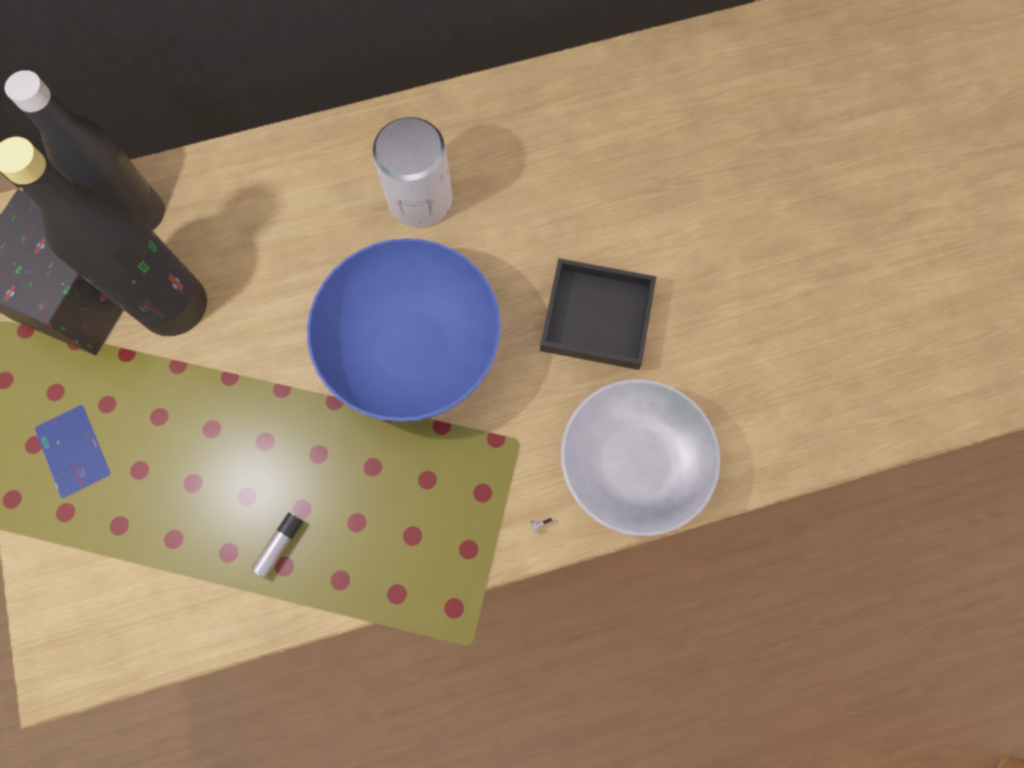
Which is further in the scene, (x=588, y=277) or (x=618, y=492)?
(x=588, y=277)

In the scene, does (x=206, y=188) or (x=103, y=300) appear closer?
(x=103, y=300)

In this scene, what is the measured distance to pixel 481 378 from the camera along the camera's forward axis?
32.18 inches

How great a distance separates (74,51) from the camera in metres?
0.94

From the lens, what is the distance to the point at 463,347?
0.89 meters

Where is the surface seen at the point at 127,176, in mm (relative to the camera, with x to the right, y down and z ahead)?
(-397, -214, 856)

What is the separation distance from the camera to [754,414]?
873 millimetres

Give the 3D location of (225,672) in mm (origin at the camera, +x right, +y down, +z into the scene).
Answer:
(-539, 543, 1558)

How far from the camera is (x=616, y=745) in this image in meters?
1.52

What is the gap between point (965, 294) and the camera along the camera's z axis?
2.985 feet

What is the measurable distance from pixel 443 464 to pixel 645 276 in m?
0.30

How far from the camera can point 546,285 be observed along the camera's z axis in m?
0.92

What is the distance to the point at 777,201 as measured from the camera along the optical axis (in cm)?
94.3

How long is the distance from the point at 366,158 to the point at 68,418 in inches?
17.00

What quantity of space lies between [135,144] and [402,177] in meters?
0.50

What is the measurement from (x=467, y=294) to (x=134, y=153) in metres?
0.57

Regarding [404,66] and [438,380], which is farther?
[404,66]

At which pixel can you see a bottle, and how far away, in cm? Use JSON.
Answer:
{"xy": [83, 148], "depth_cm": 79.1}
